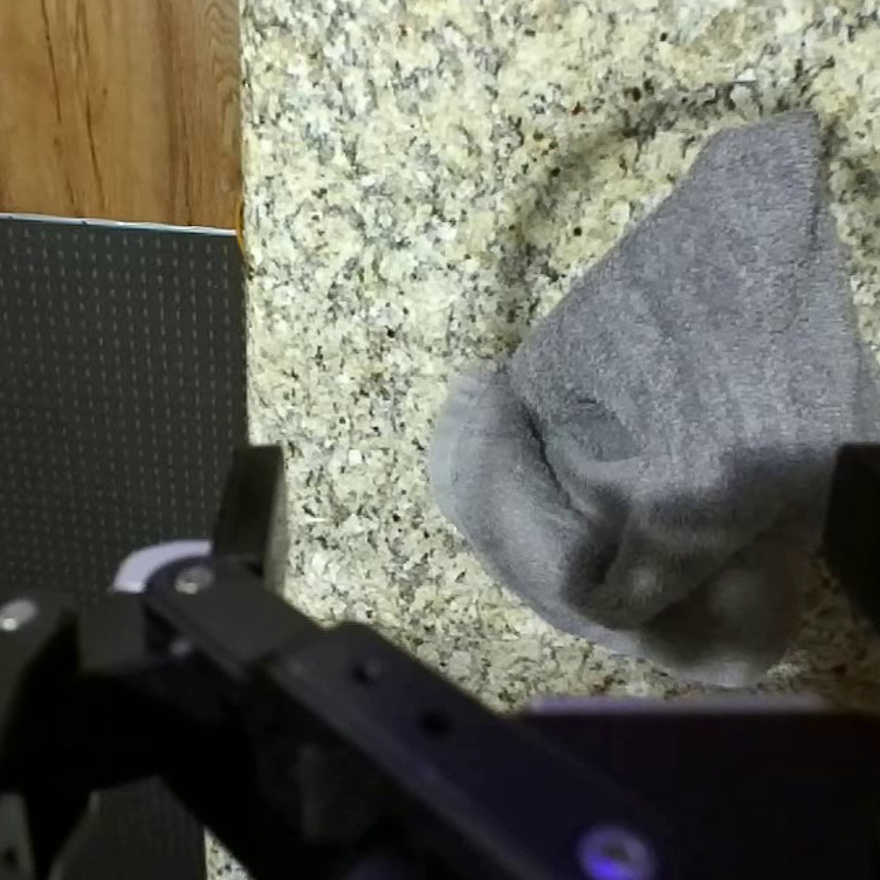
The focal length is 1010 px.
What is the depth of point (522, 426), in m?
0.49
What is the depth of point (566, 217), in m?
0.52
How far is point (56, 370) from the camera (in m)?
1.64
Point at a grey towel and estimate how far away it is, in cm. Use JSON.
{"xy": [699, 332], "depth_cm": 38.6}
